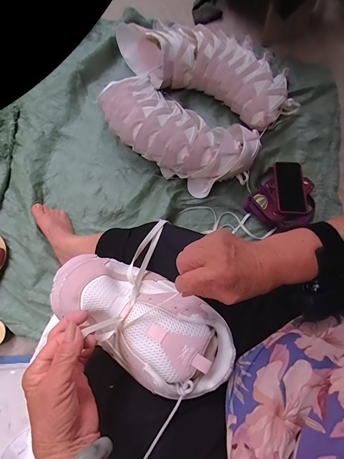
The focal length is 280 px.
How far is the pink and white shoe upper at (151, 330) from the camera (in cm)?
36.2
